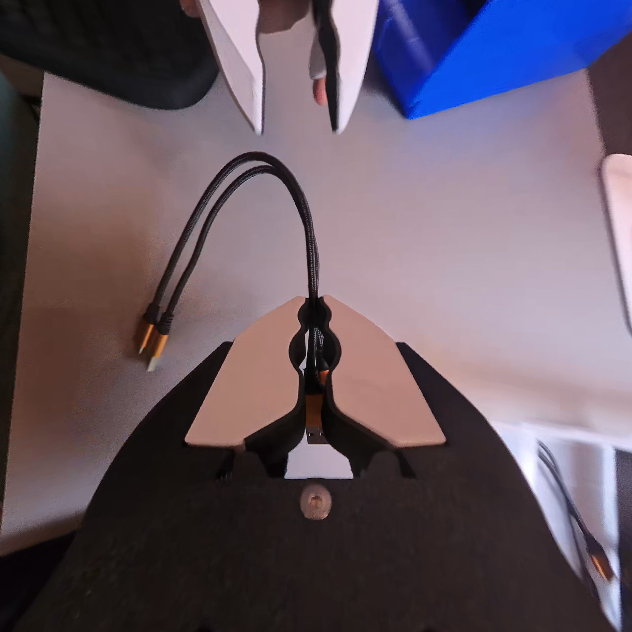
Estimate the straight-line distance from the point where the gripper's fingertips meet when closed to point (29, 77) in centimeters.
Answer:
30.3

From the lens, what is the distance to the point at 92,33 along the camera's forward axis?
201 millimetres

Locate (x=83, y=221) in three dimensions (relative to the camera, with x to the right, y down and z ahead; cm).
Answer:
(-17.4, -7.1, 19.8)

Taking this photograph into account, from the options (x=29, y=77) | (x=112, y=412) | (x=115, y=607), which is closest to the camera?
(x=115, y=607)

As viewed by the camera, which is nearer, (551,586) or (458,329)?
(551,586)

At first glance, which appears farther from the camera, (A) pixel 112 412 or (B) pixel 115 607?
(A) pixel 112 412

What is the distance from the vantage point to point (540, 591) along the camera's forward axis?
0.131ft

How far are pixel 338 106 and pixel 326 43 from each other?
29mm

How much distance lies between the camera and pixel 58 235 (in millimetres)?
194

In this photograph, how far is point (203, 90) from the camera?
226 millimetres

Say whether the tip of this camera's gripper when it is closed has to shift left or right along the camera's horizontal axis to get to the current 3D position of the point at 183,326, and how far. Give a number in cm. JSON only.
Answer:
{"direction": "left", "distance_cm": 10.0}

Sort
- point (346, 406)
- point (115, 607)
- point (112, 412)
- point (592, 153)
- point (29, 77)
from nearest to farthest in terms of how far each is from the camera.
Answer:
1. point (115, 607)
2. point (346, 406)
3. point (112, 412)
4. point (29, 77)
5. point (592, 153)

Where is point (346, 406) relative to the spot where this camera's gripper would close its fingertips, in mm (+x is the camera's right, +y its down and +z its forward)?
(9, 33, -72)

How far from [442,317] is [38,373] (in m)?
0.311

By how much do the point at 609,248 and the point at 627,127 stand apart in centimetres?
16.9

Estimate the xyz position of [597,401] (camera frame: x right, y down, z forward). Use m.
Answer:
(0.272, 0.083, 0.257)

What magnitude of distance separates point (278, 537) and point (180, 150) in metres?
0.269

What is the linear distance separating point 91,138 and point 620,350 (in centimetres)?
52.1

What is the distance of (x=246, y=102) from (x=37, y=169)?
0.188m

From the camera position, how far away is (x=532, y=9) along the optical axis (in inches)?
7.28

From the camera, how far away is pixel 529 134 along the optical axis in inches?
11.47

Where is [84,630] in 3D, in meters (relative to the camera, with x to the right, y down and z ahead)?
(-0.032, 0.043, 0.036)

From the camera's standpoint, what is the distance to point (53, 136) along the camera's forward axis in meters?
0.203

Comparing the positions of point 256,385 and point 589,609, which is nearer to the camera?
point 589,609

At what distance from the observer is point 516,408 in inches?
9.46

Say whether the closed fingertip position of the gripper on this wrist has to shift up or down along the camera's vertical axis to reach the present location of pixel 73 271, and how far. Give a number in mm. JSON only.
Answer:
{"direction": "up", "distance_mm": 24}

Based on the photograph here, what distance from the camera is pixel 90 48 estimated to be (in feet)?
0.654
